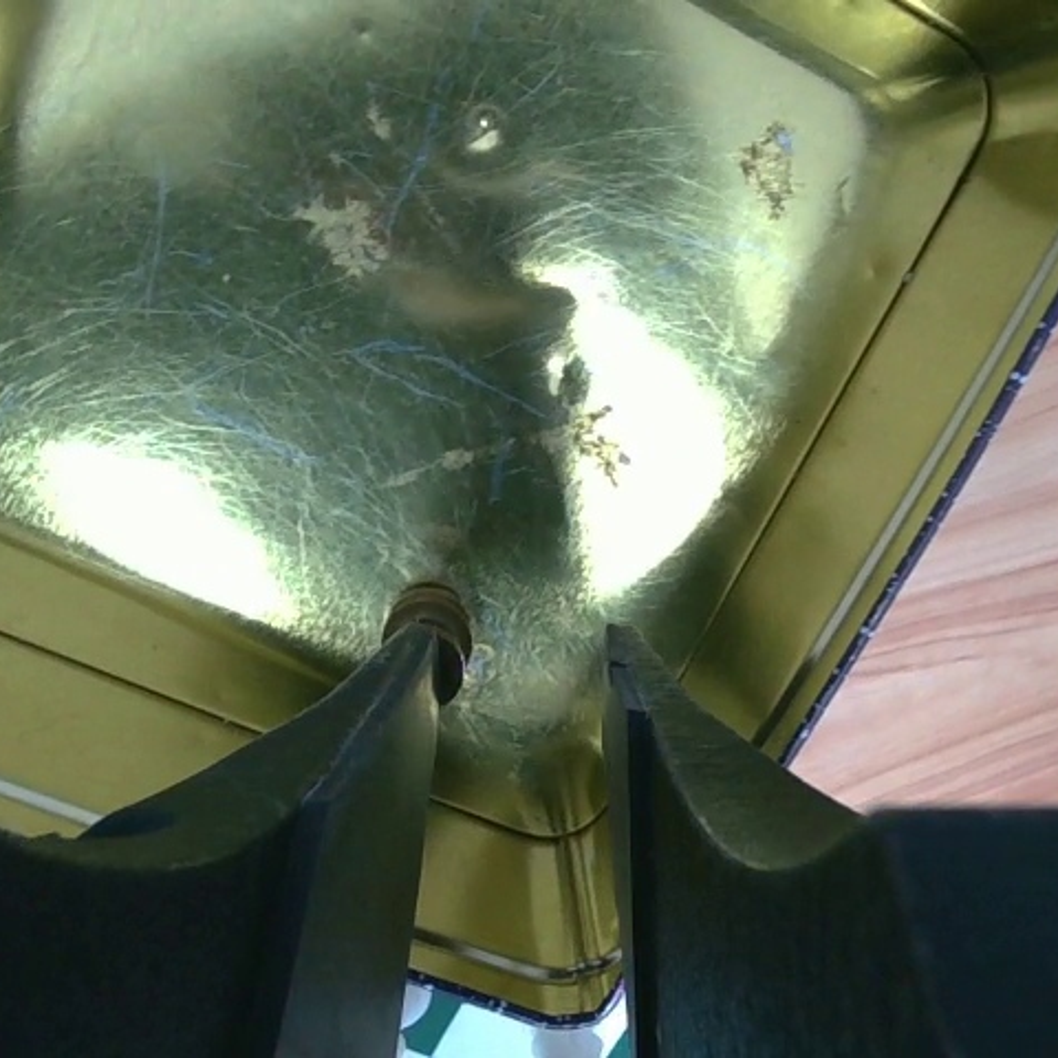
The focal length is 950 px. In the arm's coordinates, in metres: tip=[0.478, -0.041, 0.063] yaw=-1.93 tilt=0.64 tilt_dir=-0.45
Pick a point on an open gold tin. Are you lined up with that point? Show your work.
Open gold tin: at (184, 287)
Going straight down, the gripper lands at: (514, 583)
Error right in the picture ≈ -0.057 m
Error up in the picture ≈ 0.055 m
Picture right, in the arm's axes = (cos(yaw), sin(yaw)) = (cos(-1.93), sin(-1.93)) = (-0.352, -0.936)
Picture up, in the arm's axes = (-sin(yaw), cos(yaw)) = (0.936, -0.352)
Move = error right × picture right + error up × picture up = -0.057 × (-0.352, -0.936) + 0.055 × (0.936, -0.352) = (0.072, 0.034) m
New position = tip + move = (0.478, -0.041) + (0.072, 0.034) = (0.550, -0.007) m
Distance to move = √(0.072² + 0.034²) = 0.080 m
Lined up (within 0.02 m)? 0.080 ≥ 0.02, so no
